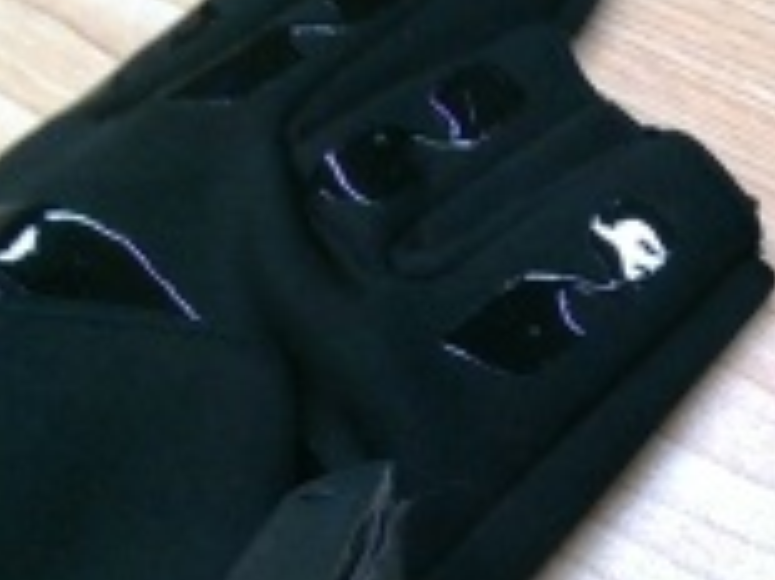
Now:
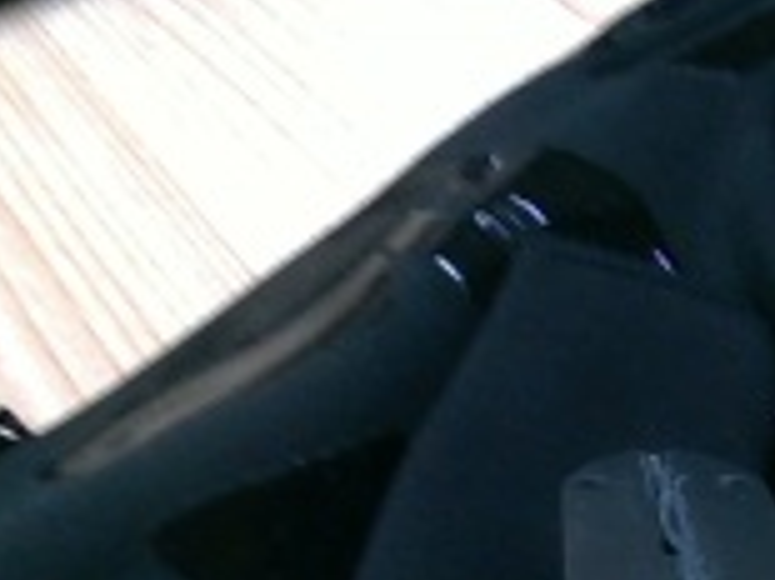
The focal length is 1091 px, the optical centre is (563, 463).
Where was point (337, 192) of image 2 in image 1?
out of view
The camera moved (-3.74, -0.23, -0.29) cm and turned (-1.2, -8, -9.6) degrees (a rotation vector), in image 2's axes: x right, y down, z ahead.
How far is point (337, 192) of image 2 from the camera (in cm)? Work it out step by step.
In image 1: out of view, so can't triangulate
Depth by eye ≈ 16.6 cm
